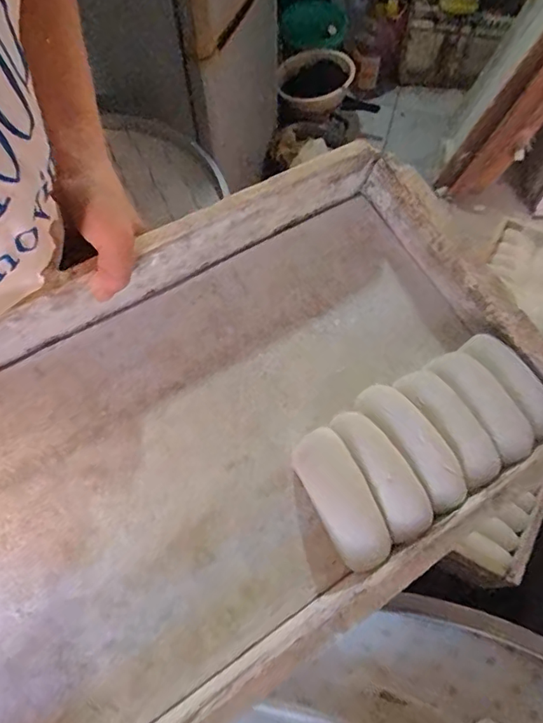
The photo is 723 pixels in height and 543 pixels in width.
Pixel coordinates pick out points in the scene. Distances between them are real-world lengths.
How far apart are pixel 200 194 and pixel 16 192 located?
3.458 ft

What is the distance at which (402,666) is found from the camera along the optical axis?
40.7 centimetres

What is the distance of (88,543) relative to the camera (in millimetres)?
349

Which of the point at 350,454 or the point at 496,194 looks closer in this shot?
the point at 350,454

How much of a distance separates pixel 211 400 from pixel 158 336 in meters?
0.068

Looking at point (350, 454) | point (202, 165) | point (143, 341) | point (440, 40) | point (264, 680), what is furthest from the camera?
point (440, 40)

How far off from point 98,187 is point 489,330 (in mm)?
321

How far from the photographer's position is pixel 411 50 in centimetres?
179.5

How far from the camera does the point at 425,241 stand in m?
0.433

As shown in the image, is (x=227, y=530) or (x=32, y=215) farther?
(x=227, y=530)

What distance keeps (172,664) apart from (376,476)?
7.17 inches

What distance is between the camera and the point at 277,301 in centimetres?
43.4

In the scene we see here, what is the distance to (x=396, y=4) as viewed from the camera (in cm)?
168.1

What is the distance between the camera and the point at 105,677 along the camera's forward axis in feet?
1.066

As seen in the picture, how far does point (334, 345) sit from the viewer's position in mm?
430

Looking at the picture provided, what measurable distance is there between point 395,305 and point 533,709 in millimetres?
334

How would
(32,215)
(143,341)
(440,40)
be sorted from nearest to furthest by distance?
(32,215) → (143,341) → (440,40)

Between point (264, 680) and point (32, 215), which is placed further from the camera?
point (264, 680)

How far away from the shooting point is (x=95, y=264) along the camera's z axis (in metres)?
0.354

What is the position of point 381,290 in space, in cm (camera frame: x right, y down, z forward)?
(9.9, -6.4, 45.3)

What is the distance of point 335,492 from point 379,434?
5.3 cm

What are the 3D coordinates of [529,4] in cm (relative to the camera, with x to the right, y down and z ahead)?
(72.7, -100.4, 142.1)

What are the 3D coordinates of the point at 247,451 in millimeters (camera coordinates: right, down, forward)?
(-19, 69, 388)
